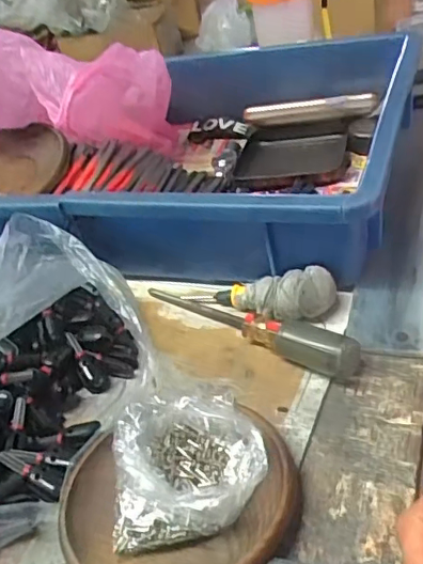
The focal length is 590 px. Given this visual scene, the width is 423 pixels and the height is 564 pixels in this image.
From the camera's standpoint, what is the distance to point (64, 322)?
39.9cm

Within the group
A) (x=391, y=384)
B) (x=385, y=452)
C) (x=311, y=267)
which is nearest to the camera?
(x=385, y=452)

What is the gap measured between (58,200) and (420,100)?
0.370 meters

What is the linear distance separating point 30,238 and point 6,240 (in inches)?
1.08

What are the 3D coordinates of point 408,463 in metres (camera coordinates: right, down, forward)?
(0.099, 0.090, 0.287)

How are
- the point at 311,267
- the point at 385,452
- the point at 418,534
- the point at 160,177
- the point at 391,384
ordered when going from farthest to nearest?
the point at 160,177
the point at 311,267
the point at 391,384
the point at 385,452
the point at 418,534

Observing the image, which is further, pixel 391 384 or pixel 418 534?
pixel 391 384

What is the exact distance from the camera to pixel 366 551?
25.6 centimetres

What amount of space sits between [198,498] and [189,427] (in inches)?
2.07

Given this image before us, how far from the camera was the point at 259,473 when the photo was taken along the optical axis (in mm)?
269

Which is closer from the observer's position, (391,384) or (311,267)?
(391,384)

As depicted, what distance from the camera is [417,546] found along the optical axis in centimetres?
19.7

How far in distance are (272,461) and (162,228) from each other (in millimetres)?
188

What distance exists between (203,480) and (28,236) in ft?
0.671

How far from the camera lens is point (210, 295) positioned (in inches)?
16.57

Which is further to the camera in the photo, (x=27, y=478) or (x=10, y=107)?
(x=10, y=107)

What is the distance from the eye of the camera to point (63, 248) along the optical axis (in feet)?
1.315

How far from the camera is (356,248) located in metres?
0.369

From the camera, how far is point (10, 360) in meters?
0.364

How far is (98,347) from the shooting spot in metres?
0.385

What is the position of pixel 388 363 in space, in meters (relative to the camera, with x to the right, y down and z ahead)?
(0.104, 0.048, 0.343)

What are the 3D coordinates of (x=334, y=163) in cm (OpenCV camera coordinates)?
(11.8, -11.1, 57.0)

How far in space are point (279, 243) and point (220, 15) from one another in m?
0.500
